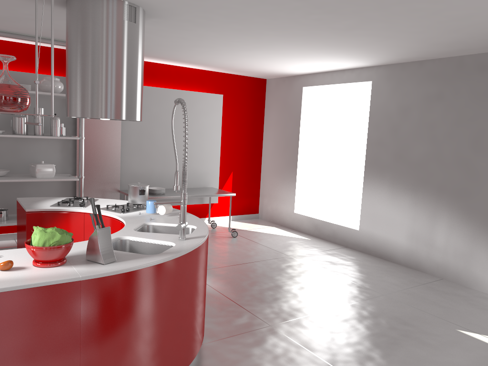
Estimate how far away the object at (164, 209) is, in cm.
346.9
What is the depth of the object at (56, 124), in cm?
512.7
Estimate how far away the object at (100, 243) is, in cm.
224.2
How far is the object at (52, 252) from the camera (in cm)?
216.2
